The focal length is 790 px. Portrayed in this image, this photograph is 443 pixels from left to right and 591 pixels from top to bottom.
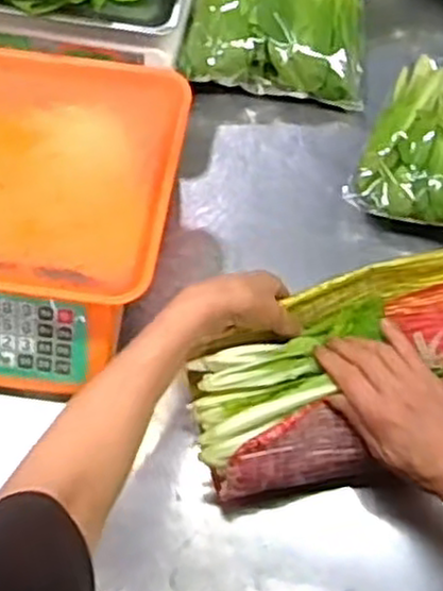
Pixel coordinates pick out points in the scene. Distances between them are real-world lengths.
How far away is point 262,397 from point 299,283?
16.4 centimetres

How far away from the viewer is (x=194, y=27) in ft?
2.61

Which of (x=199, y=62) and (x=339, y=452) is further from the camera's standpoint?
(x=199, y=62)

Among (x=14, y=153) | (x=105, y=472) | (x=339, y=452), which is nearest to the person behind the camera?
(x=105, y=472)

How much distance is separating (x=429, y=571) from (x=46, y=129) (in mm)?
501

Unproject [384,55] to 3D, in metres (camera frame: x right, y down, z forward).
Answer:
(0.176, -0.259, 0.844)

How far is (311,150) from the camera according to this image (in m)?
0.81

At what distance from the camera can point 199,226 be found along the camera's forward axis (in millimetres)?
780

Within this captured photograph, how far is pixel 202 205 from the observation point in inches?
30.91

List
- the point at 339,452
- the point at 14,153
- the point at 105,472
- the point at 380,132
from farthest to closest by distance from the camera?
the point at 380,132 > the point at 14,153 > the point at 339,452 > the point at 105,472

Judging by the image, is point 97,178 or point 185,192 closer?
point 97,178

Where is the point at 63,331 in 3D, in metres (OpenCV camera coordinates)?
(-0.134, 0.030, 0.671)

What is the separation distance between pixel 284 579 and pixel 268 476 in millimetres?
93

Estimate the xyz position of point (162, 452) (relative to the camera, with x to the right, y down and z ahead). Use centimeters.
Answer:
(-5.1, 13.6, 68.9)

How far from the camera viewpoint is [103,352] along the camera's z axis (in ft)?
2.18

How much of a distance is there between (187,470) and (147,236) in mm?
203

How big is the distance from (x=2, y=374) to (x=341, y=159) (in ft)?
1.28

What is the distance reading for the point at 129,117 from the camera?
2.275 ft

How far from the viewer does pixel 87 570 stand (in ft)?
1.43

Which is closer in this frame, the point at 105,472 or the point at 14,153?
the point at 105,472

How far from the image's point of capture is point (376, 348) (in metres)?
0.62

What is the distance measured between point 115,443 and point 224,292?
0.514 ft

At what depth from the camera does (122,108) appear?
698 mm
